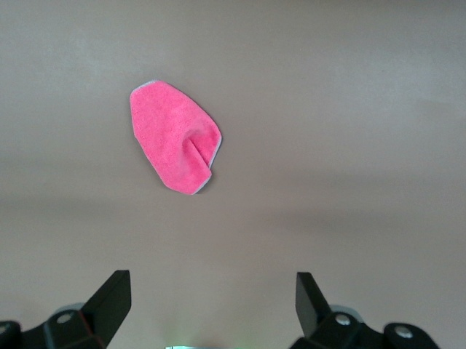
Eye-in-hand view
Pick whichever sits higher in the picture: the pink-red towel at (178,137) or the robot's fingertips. In the picture, the pink-red towel at (178,137) appears higher than the robot's fingertips.
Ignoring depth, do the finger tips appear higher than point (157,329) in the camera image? Yes.
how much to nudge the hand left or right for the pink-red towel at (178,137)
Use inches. The TCP must translate sideways to align with the pink-red towel at (178,137), by 3.6 in to the left.
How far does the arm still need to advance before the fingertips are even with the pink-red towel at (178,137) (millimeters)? Depth-wise, along the approach, the pink-red towel at (178,137) lies in front of the fingers by 375 mm.
